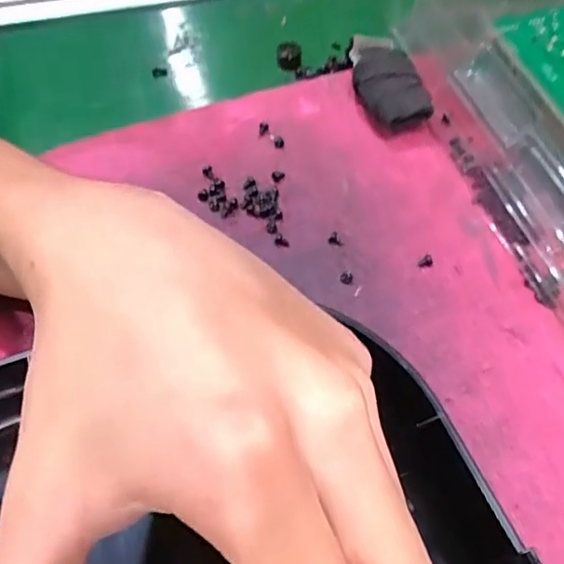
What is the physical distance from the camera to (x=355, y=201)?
29.6 cm

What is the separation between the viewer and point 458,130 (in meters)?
0.319

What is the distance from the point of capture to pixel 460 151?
0.314 m

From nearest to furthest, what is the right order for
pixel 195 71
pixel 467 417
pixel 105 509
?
1. pixel 105 509
2. pixel 467 417
3. pixel 195 71

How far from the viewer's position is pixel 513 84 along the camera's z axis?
27.8cm

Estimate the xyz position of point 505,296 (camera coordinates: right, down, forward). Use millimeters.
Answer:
(100, 6, 271)

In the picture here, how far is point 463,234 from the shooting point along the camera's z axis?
0.289m

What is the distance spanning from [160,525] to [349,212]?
0.181m

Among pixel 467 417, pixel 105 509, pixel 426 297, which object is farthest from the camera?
pixel 426 297

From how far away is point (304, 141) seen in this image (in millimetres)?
313

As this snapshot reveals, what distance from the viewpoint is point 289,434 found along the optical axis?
0.117m

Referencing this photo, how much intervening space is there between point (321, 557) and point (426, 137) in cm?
25.0

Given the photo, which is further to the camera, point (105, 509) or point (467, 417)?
point (467, 417)

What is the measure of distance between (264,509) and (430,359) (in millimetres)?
153

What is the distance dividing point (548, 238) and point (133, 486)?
221 millimetres

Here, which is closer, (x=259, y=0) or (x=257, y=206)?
(x=257, y=206)

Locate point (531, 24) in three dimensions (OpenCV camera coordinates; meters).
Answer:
(0.122, -0.125, 0.299)

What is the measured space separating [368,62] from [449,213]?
9.3cm

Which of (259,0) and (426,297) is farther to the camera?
(259,0)

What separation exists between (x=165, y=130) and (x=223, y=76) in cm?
8.8

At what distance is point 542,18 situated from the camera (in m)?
0.300

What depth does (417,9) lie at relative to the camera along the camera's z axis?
1.067ft

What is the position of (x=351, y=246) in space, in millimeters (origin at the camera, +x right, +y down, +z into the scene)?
(32, -17, 282)
